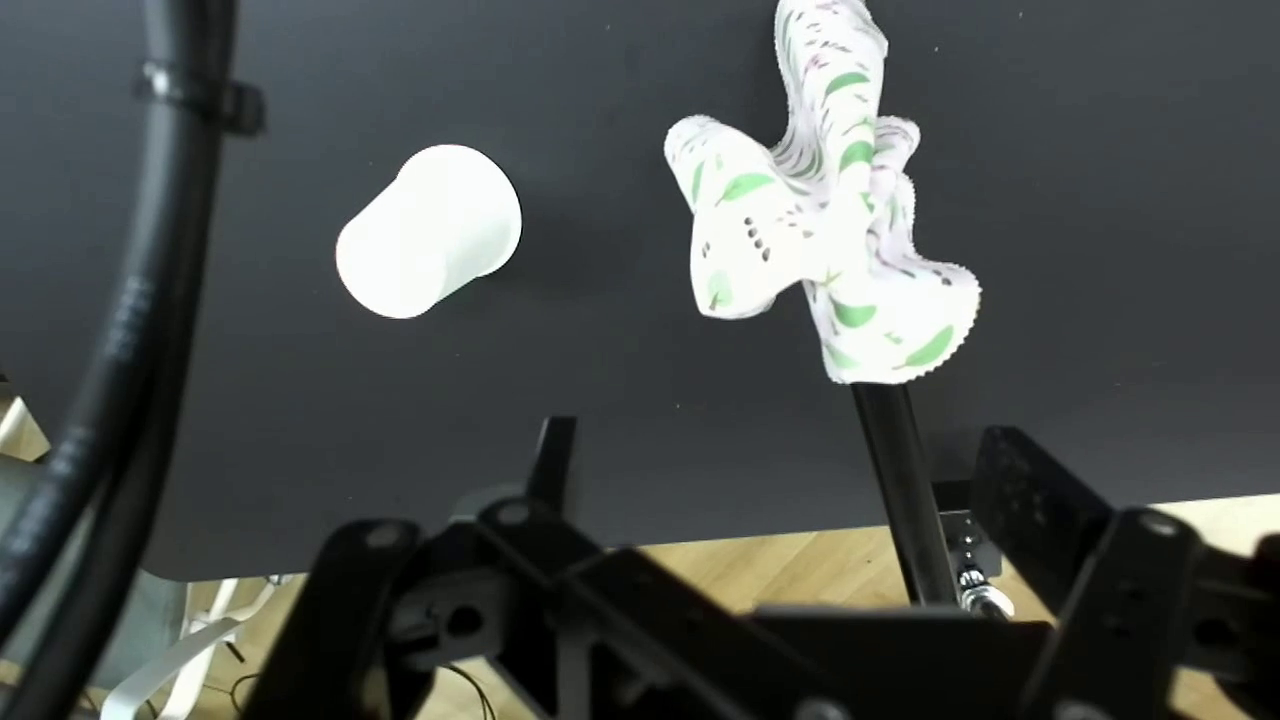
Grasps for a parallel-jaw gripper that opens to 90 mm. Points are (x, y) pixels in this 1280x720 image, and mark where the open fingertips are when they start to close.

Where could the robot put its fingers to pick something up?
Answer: [[358, 189], [464, 304]]

